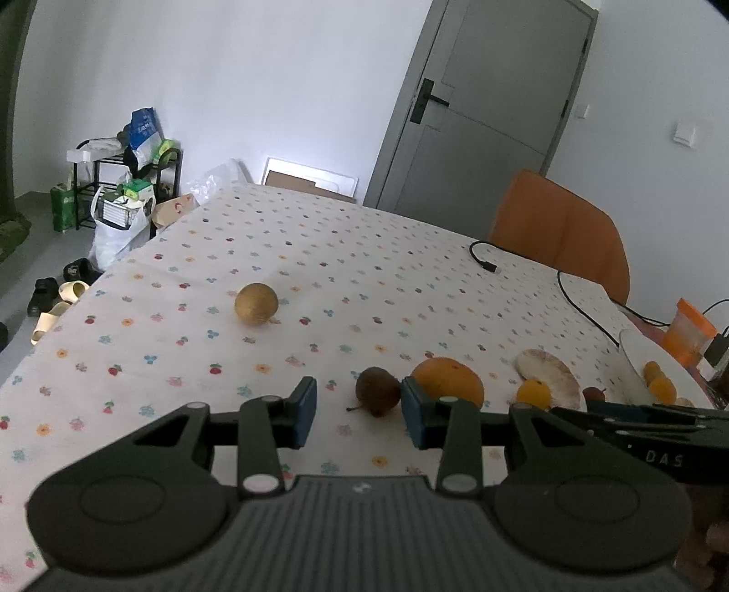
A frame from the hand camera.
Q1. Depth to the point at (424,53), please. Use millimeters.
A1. 1260 millimetres

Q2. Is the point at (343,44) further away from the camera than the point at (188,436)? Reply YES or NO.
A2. YES

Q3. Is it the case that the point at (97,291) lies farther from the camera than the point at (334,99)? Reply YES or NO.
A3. NO

